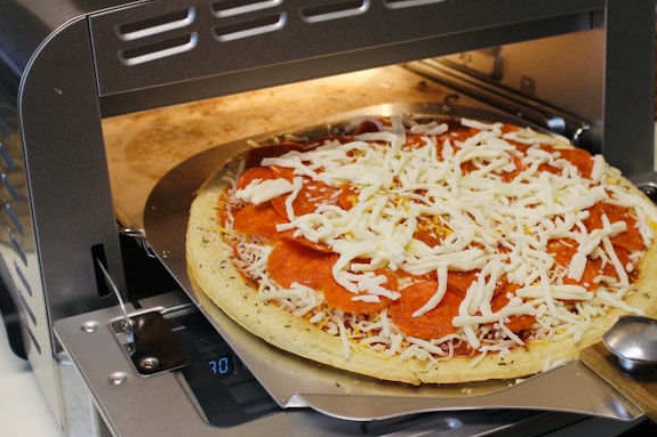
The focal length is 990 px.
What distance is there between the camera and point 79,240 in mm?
681

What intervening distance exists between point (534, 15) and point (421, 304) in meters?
0.28

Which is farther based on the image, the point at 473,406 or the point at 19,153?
the point at 19,153

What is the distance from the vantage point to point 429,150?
792 millimetres

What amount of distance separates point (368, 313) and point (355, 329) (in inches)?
0.5

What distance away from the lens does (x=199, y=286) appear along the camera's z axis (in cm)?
68

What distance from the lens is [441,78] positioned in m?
1.03

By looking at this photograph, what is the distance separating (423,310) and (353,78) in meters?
0.48

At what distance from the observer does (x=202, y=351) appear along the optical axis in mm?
660

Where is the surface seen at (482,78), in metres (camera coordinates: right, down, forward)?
(0.15, -0.14, 0.98)

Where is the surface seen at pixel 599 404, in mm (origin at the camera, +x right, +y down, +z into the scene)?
(150, 103, 543)

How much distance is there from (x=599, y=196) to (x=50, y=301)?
40 cm

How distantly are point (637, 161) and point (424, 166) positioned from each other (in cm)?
22

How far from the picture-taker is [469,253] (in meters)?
0.65

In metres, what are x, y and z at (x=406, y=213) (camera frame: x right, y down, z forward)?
(0.05, 0.00, 0.70)

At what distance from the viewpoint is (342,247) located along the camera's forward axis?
66cm

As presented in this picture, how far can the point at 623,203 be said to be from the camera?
2.39 feet

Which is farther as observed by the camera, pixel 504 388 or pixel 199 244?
pixel 199 244

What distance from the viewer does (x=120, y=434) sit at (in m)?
0.56

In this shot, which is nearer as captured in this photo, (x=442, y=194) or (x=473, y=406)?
(x=473, y=406)

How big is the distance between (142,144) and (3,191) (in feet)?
0.61
